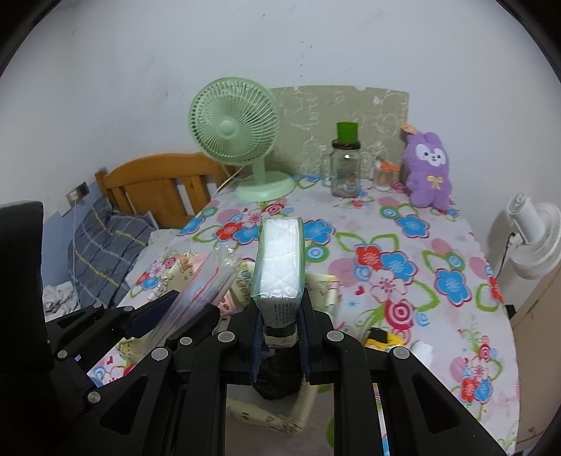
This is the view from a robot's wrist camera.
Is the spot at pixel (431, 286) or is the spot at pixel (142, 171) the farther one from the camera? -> the spot at pixel (142, 171)
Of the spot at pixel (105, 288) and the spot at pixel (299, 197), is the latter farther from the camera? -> no
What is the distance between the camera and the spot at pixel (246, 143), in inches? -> 17 inches
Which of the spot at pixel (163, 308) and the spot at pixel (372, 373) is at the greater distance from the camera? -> the spot at pixel (163, 308)
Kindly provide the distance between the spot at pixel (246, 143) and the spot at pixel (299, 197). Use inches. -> 8 inches
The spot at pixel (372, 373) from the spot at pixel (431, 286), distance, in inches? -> 12 inches
